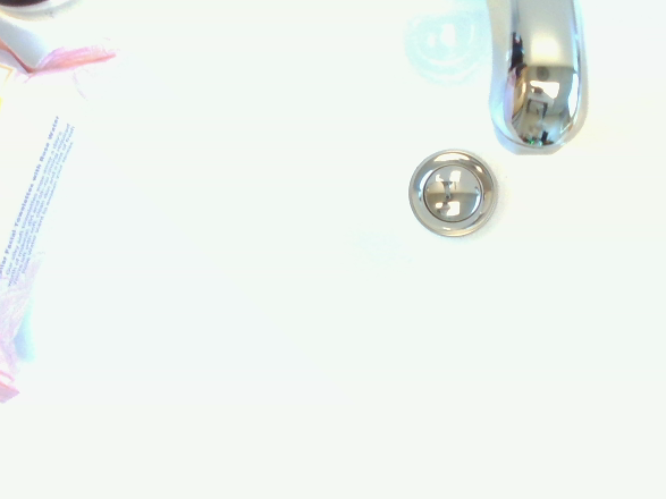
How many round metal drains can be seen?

There is one round metal drain.

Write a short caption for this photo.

Bright white sink seen from above

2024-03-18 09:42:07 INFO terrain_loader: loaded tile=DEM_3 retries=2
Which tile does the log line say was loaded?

DEM_3

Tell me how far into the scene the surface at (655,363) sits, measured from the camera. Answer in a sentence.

The picture puts the surface at (655,363) at a depth of 16.0 inches.

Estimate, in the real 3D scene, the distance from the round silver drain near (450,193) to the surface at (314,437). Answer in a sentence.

From the round silver drain near (450,193) to the surface at (314,437) it is 6.6 inches.

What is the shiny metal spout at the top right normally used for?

It is used to pour running water into the sink.

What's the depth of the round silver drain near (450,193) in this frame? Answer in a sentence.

The estimated depth of the round silver drain near (450,193) from the camera is 16.1 inches.

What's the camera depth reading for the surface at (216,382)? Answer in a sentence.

The camera is separated from the surface at (216,382) by 16.7 inches.

